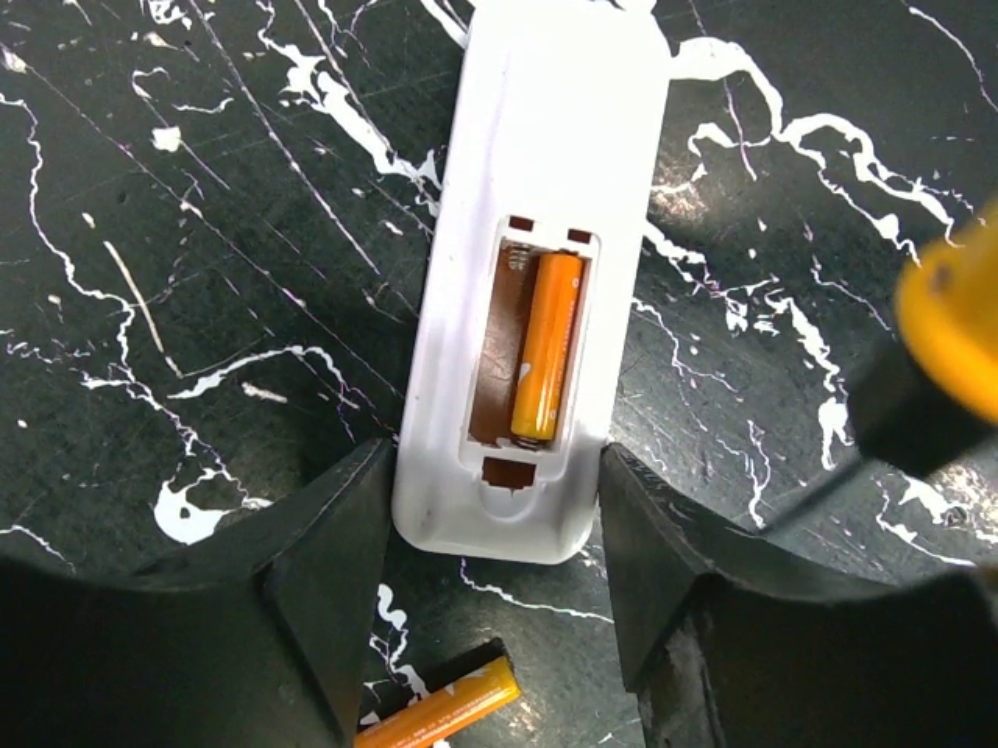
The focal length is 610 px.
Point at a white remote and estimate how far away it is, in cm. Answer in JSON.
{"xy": [537, 141], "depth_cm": 13.5}
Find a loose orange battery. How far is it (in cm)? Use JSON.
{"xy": [445, 709], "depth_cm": 14.9}
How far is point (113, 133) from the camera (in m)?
0.142
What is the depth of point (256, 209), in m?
0.147
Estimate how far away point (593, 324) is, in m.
0.141
